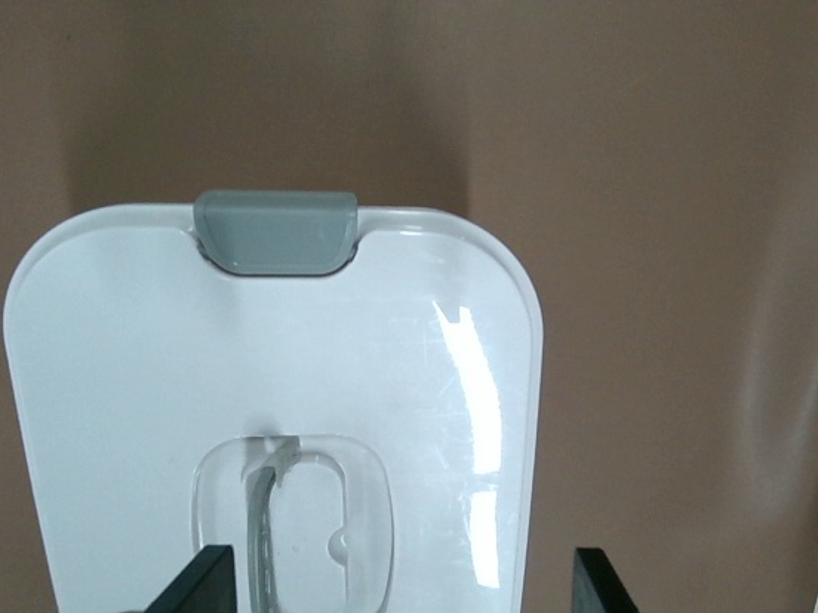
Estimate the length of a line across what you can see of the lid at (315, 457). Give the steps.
True size ≈ 23.0 cm
Endpoints: (27, 457), (534, 457)
Apparent size = 534 − 27 = 507 px
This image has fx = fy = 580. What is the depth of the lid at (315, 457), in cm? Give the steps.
Distance from the camera = focal length × true size / apparent size = 580 × 23.0 / 507 = 26.3 cm
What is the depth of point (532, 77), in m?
0.38
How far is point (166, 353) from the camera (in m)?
0.24
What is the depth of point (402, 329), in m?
0.25
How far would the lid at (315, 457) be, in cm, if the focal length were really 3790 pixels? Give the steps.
Distance from the camera = focal length × true size / apparent size = 3790 × 23.0 / 507 = 171.9 cm
